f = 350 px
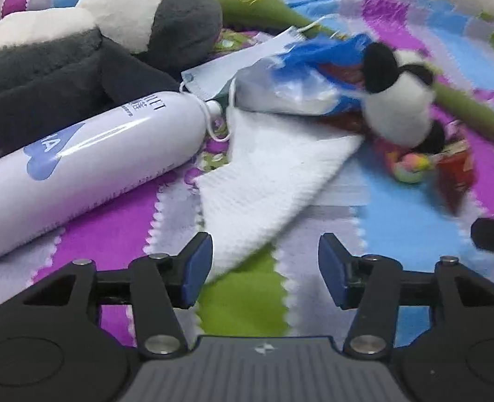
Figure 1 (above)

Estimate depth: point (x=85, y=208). 21.9 cm
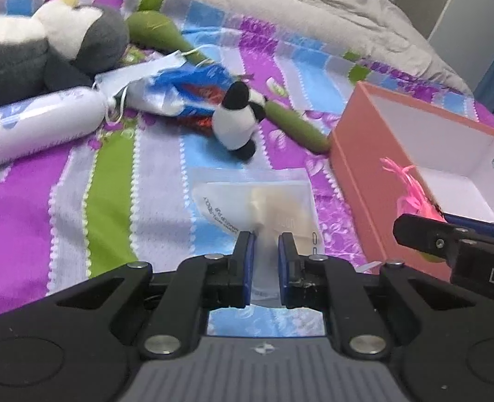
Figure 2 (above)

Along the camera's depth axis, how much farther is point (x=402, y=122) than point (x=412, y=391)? 44.2 cm
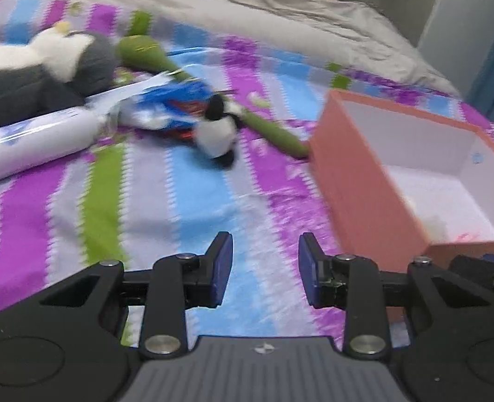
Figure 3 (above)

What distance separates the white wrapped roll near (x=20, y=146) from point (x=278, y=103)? 47.0 cm
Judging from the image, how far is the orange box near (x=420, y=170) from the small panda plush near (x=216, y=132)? 40.2 cm
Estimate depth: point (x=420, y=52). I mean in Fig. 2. 87.9 cm
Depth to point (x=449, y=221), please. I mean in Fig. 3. 50.1 cm
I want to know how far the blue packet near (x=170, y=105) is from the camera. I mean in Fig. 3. 47.6 cm
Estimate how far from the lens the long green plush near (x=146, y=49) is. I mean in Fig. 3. 61.4 cm
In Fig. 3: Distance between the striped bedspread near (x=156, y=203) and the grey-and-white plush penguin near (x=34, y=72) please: 26.0 cm
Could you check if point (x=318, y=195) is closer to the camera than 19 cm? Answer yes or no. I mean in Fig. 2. No
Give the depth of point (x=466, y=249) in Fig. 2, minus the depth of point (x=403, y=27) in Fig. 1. -32.0 cm
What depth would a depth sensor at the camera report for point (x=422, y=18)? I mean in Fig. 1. 45.4 cm
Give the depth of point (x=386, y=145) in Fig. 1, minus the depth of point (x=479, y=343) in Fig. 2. 20.1 cm
